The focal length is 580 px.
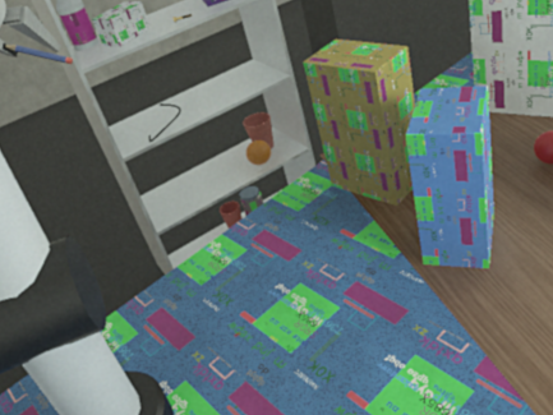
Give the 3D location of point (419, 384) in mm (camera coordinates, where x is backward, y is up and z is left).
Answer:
(-508, -152, -123)

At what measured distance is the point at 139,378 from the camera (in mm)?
545

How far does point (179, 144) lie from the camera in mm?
2695

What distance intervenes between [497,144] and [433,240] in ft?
0.77

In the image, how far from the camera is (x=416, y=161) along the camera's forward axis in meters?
0.54

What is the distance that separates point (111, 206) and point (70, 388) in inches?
79.91

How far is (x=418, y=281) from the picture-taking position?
0.60 metres

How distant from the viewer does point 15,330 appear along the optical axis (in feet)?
1.32

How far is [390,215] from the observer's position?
27.24 inches

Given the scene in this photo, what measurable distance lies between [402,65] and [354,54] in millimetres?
56

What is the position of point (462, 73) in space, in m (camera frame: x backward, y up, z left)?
(-0.926, 0.217, -0.303)

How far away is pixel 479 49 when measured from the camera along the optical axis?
2.504 feet

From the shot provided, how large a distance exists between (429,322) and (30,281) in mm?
352

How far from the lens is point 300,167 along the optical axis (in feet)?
6.61

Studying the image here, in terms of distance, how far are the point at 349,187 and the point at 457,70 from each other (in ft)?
1.13

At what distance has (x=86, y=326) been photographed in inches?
16.53

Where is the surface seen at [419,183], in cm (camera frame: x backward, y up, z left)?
(-55.0, 2.3, -13.6)
